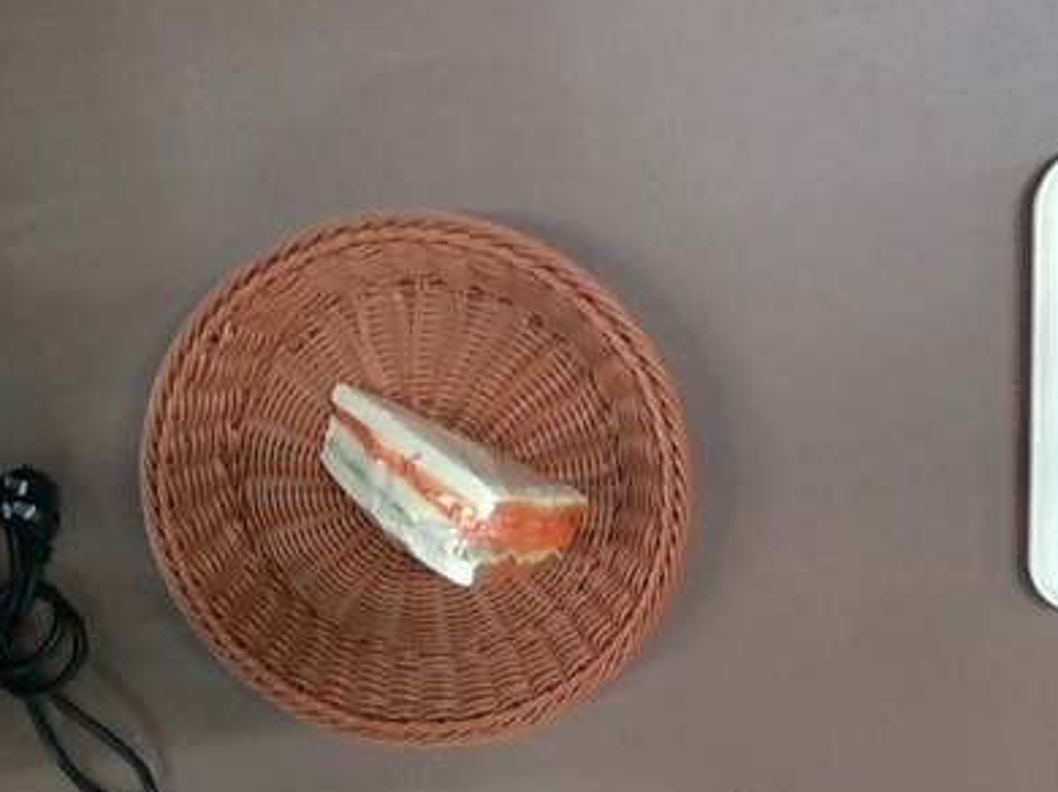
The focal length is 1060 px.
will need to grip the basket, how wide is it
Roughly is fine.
Close to 29cm.

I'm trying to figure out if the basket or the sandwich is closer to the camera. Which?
That would be the sandwich.

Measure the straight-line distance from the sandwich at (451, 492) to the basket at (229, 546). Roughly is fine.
Straight line: 17cm.

